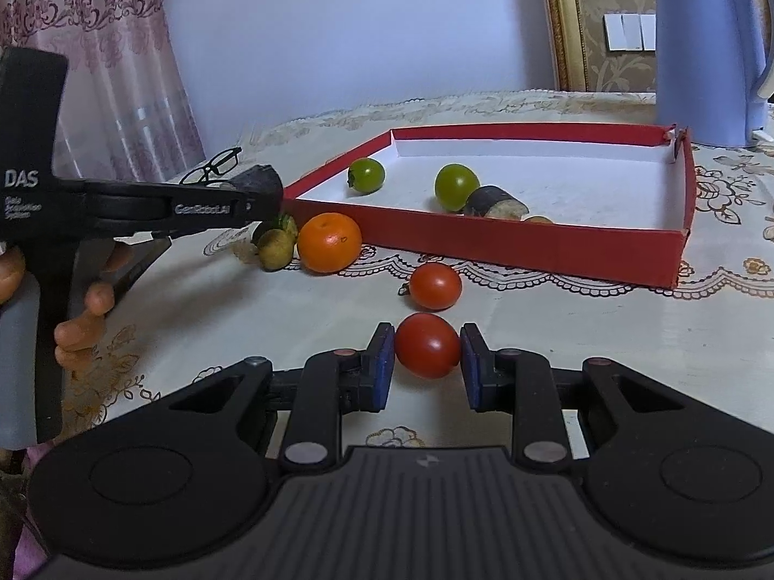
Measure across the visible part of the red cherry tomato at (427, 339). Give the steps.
Real size ≈ 2.3 cm
Endpoints: (427, 313), (427, 378)
Size in pixels = 378 - 313 = 65 px
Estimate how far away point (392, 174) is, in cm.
42.1
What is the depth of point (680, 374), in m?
0.14
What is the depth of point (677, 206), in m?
0.25
